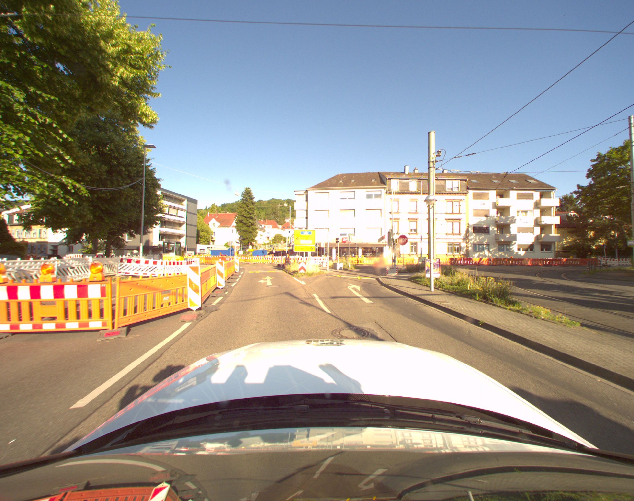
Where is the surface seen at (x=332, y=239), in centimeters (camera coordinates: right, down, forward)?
(176, -147, 3765)

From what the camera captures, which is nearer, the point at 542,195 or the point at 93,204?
the point at 93,204

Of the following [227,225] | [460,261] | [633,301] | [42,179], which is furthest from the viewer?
[227,225]

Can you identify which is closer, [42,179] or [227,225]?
[42,179]

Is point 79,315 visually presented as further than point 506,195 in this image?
No

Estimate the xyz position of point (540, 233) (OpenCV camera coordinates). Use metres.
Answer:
(34.90, -2.51, 37.72)

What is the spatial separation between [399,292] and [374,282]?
11.2 ft

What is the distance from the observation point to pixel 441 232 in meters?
37.8

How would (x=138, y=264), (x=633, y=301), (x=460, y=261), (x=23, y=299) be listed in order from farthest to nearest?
(x=460, y=261)
(x=138, y=264)
(x=633, y=301)
(x=23, y=299)

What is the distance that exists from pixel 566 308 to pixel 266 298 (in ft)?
31.3

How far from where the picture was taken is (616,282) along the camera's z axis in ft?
47.9

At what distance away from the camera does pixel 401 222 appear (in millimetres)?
37851

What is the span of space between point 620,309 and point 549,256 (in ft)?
134

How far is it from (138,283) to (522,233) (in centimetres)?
4888

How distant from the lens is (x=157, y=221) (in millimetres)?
20352

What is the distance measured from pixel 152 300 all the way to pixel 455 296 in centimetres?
881

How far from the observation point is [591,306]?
7.52 m

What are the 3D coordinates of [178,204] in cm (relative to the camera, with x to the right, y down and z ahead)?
(-3146, -959, 5217)

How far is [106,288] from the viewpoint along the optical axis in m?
4.66

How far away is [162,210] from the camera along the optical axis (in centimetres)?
2180

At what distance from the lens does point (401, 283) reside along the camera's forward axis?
11623 mm

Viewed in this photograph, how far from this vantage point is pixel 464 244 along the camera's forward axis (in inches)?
1484

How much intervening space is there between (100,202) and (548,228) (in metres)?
55.9
